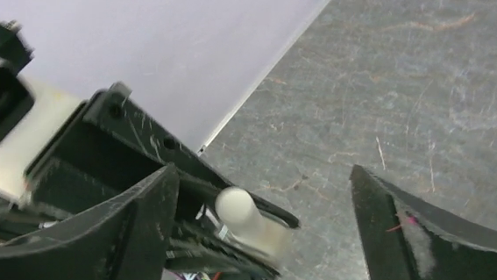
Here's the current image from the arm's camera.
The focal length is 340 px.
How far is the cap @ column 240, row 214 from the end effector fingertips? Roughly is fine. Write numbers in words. Two centimetres.
